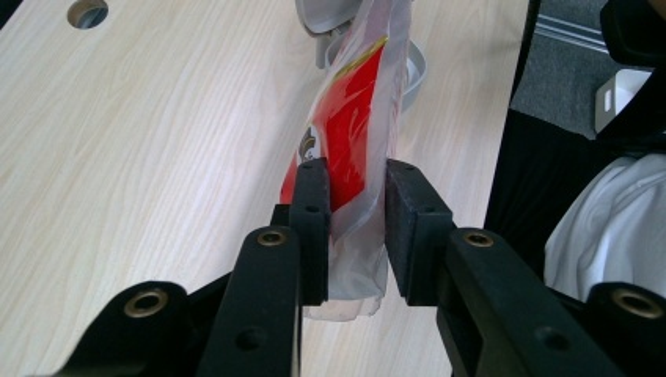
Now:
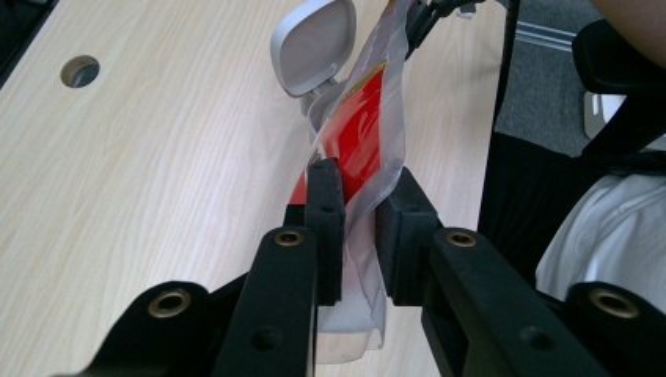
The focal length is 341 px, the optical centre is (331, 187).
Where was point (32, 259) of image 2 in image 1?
[29, 197]
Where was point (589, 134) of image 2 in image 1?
[599, 129]
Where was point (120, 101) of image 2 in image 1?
[128, 45]
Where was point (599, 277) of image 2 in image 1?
[612, 250]
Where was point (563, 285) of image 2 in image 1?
[573, 258]
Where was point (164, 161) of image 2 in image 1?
[170, 107]
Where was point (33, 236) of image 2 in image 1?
[31, 174]
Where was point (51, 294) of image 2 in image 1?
[47, 233]
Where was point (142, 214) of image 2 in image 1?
[145, 159]
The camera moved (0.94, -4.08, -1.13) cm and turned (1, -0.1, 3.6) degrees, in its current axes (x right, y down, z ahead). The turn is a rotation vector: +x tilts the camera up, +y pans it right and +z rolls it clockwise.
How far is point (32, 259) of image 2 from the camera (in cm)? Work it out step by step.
In image 1: (29, 197)
Lens distortion: small
With the camera's turn undone = (29, 197) rotated by (-1, 0.1, -3.6) degrees = (31, 222)
Shift in y = 222 - 259 = -37 px
Pixels from centre = 222 - 187 = 35 px
Depth = (focal length * move down - pixels from centre * move ahead) / shift = (341 * (-4.08) - 35 * (-1.13)) / (-37) = (-1391.28 - (-39.55)) / (-37) = -1351.73 / (-37) = 36.5 cm
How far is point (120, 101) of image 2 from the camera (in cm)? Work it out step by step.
In image 1: (128, 45)
Lens distortion: small
With the camera's turn undone = (128, 45) rotated by (-1, 0.1, -3.6) degrees = (122, 65)
Shift in y = 65 - 101 = -36 px
Pixels from centre = 65 - 187 = -122 px
Depth = (focal length * move down - pixels from centre * move ahead) / shift = (341 * (-4.08) - (-122) * (-1.13)) / (-36) = (-1391.28 - 137.86) / (-36) = -1529.14 / (-36) = 42.5 cm
